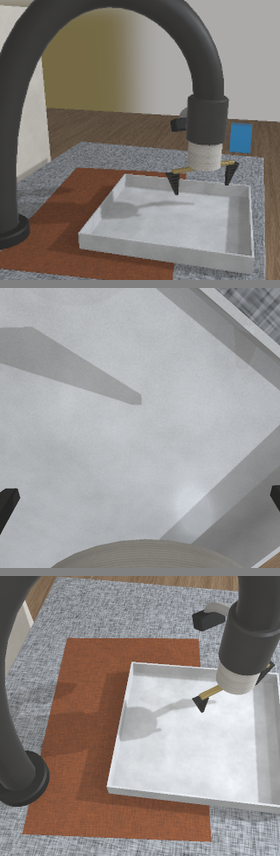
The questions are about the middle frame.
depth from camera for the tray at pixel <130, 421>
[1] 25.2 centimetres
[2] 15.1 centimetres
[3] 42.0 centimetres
[2]
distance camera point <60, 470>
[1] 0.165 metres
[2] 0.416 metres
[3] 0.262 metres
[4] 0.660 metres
[1]
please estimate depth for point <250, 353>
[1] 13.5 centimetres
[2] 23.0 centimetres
[1]
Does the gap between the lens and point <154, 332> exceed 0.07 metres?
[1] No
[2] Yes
[2]
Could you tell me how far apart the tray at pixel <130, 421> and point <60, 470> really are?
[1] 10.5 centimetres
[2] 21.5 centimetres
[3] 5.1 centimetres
[3]
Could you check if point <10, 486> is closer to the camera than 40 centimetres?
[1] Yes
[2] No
[1]
